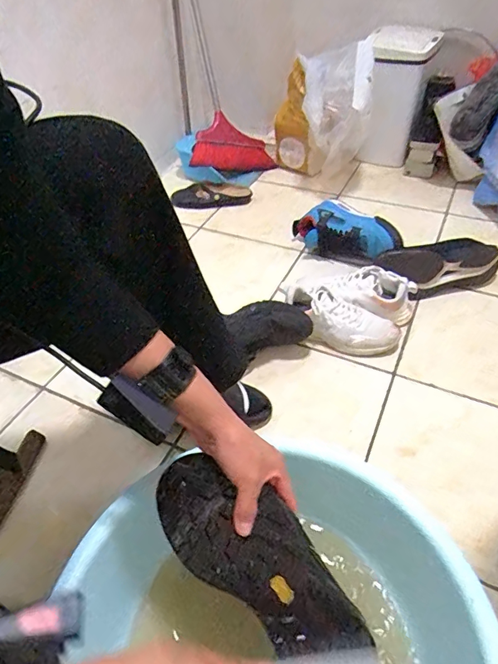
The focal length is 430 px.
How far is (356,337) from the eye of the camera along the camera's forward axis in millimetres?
853

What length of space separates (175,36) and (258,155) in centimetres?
39.9

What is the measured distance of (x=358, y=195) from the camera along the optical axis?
132.0cm

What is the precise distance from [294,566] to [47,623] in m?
0.23

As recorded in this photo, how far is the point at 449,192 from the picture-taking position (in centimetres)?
130.0

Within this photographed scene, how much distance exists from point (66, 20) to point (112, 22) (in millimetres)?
118

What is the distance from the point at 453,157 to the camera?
1263mm

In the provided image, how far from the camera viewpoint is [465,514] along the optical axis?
0.66m

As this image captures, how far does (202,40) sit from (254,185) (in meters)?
0.42

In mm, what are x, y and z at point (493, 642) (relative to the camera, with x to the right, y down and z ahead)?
(231, 293, 410)

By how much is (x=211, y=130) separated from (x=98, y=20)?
40.2 cm

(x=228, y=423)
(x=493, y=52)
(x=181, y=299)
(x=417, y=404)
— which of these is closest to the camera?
(x=228, y=423)

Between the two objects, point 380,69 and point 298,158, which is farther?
point 298,158

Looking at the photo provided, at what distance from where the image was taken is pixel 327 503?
0.60 metres

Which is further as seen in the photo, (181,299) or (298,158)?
(298,158)

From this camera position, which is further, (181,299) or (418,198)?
(418,198)

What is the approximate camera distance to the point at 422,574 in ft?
1.61

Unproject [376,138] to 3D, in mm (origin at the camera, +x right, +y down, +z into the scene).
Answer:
(407, -617, 1390)

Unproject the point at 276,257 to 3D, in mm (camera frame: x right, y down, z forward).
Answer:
(72, -201, 1167)

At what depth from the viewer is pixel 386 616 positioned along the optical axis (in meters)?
0.54

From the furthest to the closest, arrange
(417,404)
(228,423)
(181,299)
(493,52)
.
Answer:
(493,52)
(417,404)
(181,299)
(228,423)

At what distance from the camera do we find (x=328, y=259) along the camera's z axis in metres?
1.08

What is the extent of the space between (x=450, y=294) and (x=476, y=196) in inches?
17.53
